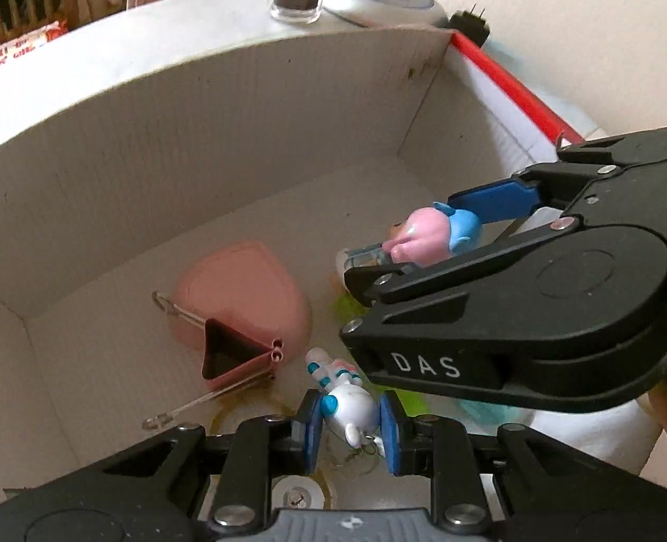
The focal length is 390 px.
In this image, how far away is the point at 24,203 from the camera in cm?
12.5

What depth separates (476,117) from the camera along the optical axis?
0.202m

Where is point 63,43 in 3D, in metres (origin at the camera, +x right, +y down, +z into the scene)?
(-0.312, -0.271, 0.317)

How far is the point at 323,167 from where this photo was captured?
24.3 centimetres

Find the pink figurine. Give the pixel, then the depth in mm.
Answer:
[429, 234], 157 mm

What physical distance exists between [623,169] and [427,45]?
0.450 ft

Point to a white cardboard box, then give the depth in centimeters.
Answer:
(250,129), 18.4 centimeters

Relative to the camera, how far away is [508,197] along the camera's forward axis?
0.151 metres

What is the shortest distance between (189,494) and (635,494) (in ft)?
0.300

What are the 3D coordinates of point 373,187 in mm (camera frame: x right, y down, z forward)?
(27, -56, 258)

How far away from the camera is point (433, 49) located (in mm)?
197

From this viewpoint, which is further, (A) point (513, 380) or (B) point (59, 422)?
(B) point (59, 422)

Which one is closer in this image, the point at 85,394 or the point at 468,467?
the point at 468,467

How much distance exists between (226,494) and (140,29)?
465 mm

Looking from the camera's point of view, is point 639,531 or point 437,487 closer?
point 639,531

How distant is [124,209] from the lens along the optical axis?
0.556 ft

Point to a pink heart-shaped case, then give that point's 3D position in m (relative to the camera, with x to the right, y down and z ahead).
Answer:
(245, 292), at (-0.042, 0.010, 0.184)

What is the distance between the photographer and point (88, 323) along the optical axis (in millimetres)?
178

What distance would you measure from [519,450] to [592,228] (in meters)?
0.058

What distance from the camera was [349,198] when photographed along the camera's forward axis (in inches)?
9.86

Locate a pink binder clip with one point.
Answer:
(237, 355)
